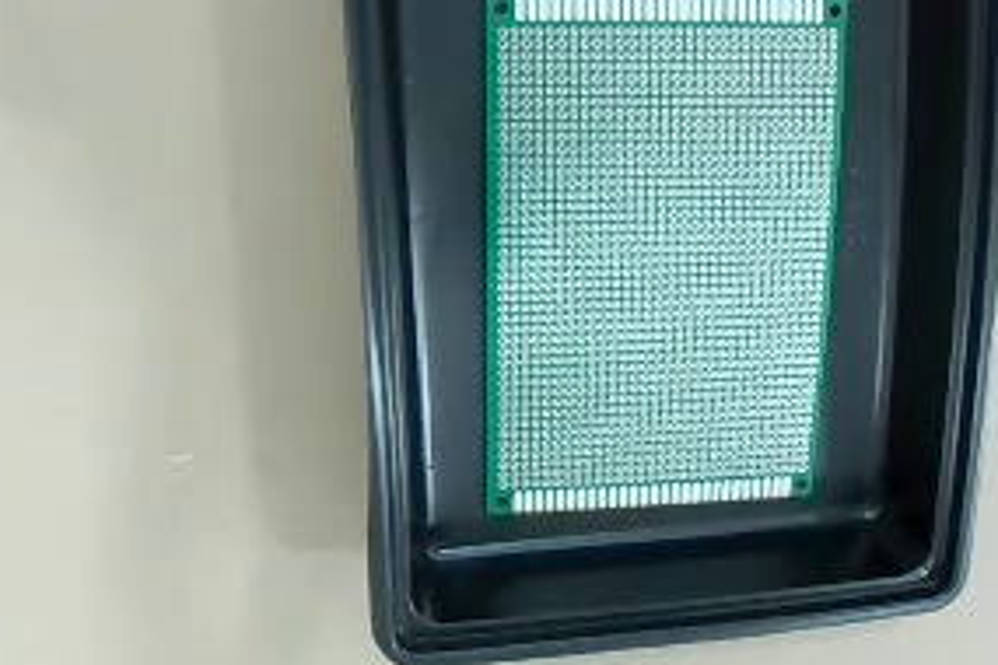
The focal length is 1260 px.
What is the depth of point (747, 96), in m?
0.263
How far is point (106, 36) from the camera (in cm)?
25.2
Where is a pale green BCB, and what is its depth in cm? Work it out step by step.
Position in the image: (663, 250)
Opposite edges: (488, 253), (835, 253)
Size in the image = 835 - 488 = 347 px
Real size ~ 8.0 cm
Distance = focal length * real size / size in the image = 1260 * 8.0 / 347 = 29.0 cm
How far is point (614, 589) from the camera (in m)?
0.283
